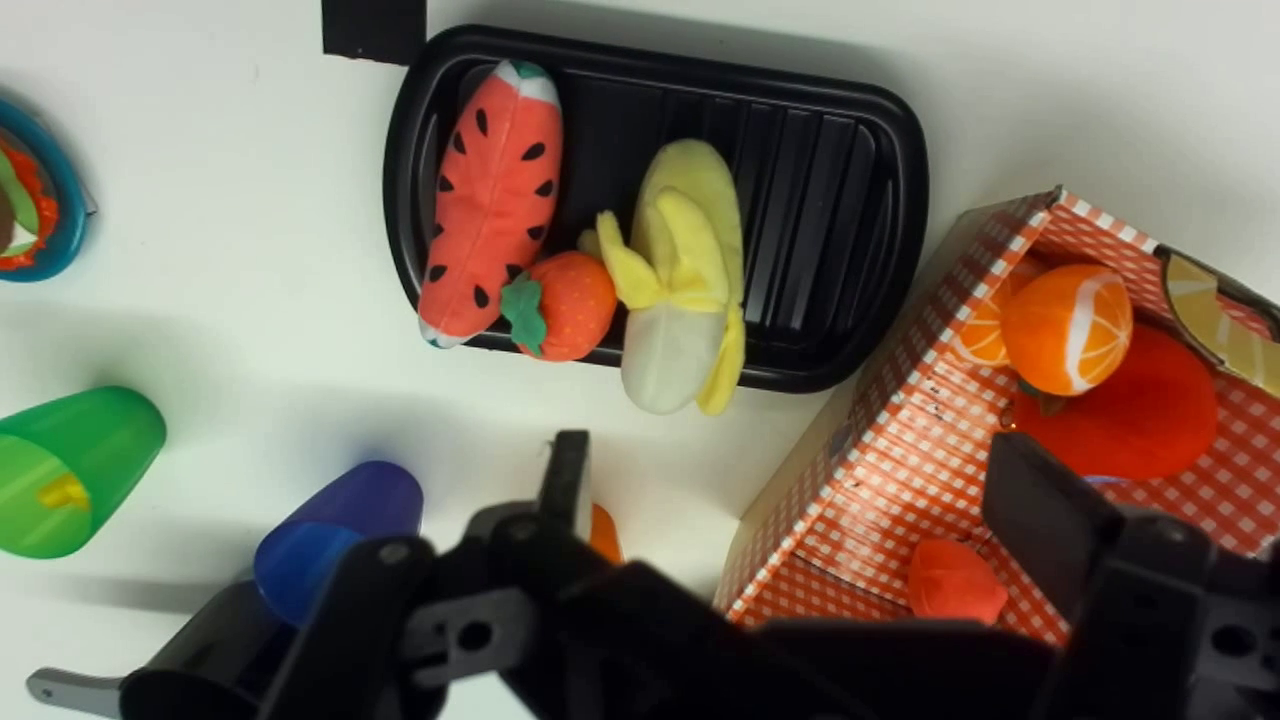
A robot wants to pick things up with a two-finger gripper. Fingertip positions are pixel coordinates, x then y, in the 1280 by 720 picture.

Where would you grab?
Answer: [[588, 362], [618, 194]]

